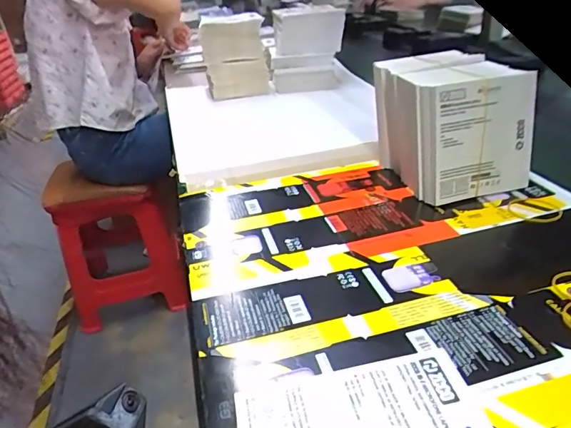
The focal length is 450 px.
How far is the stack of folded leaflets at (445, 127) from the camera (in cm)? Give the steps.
Opposite edges: (377, 127), (533, 127)
Real size: about 17.6 cm
Size in pixels = 533 - 377 = 156 px
Depth = focal length * real size / size in pixels = 450 * 17.6 / 156 = 50.8 cm
